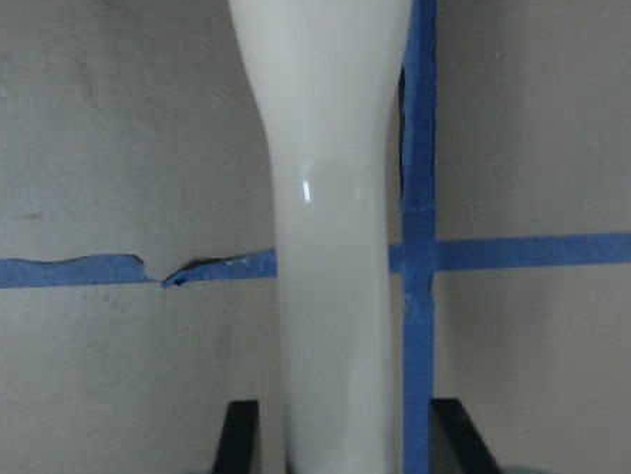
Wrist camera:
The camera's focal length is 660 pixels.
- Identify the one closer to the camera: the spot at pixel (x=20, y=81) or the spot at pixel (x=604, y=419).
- That would be the spot at pixel (x=20, y=81).
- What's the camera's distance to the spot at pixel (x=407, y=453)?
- The spot at pixel (x=407, y=453) sits about 22.9 centimetres away.
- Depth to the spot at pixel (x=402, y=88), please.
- Somewhere near 18.1 centimetres.
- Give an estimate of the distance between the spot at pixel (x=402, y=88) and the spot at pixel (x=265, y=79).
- My estimate is 6.4 centimetres.
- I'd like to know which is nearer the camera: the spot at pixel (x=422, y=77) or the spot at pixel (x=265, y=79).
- Should be the spot at pixel (x=265, y=79).
